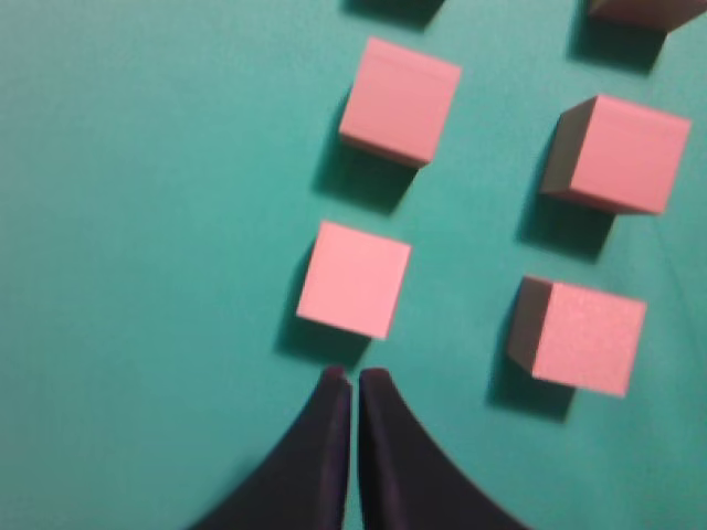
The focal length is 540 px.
**Question:** Estimate how far from the lens the cubes @ 354,279 is.
**Answer:** around 0.168 metres

**Question:** Estimate how far from the lens point 177,321 is.
**Answer:** around 0.204 metres

**Question:** Estimate how far from the lens point 572,435 is.
**Answer:** around 0.204 metres

**Question:** Estimate how far from the lens point 158,328 is.
**Answer:** around 0.204 metres

**Question:** Estimate how far from the lens point 421,129 is.
**Answer:** around 0.165 metres

**Question:** Estimate how far from the lens point 85,18 is.
**Answer:** around 0.195 metres

**Question:** What's the z-distance of point 472,329 from the camera?
**Answer:** around 0.199 metres

